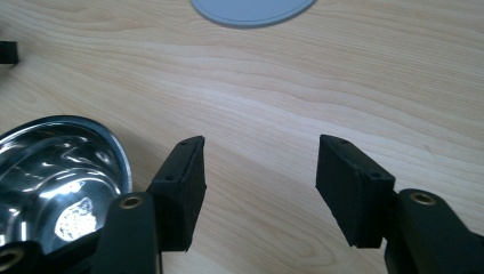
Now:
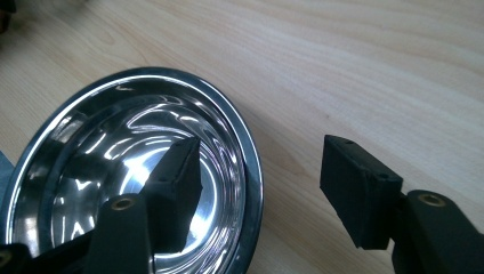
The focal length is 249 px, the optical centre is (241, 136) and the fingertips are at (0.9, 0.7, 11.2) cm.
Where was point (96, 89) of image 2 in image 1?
[6, 136]
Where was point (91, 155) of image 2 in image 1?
[9, 189]
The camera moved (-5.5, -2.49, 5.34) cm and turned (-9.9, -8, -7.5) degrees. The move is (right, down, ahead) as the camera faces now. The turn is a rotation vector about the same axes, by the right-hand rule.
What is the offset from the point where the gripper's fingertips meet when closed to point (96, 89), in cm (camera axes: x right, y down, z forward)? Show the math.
Match in image 1: (6, 136)
Lens distortion: small
Corrected for the turn = (6, 136) rotated by (9.9, 8, 7.5) degrees = (64, 69)
Parallax in x = 64 − 96 = -32 px
Pixels from centre = 64 − 241 = -177 px
Depth = (focal length × move right − pixels from centre × move ahead) ÷ parallax = (249 × (-5.5) − (-177) × 5.34) ÷ (-32) = (-1369.5 − (-945.18)) ÷ (-32) = -424.32 ÷ (-32) = 13.3 cm
Right of the camera = (x − centre x) × depth ÷ focal length = (96 − 241) × 13.3 ÷ 249 = -7.7 cm
Down from the camera = (y − centre y) × depth ÷ focal length = (89 − 136) × 13.3 ÷ 249 = -2.5 cm
Offset = (right, down, depth) − fingertips = (-7.7, -2.5, 13.3) − (0.9, 0.7, 11.2) = (-8.6, -3.2, 2.1) cm
Between the fingers? no
